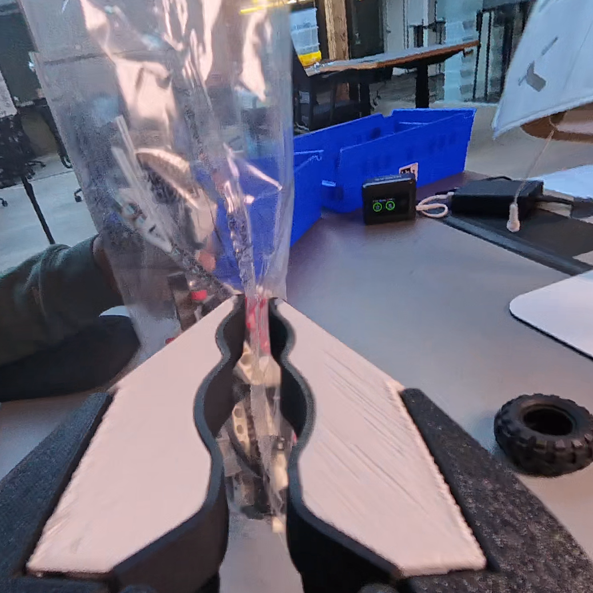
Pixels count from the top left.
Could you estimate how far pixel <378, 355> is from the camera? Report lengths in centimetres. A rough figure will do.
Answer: Maybe 41 centimetres.
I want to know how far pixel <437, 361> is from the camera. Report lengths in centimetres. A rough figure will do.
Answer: I'd estimate 39 centimetres.
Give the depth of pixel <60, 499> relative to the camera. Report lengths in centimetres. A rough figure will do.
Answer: About 7 centimetres from the camera.
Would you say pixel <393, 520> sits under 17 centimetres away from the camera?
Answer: yes
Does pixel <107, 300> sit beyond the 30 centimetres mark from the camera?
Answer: yes
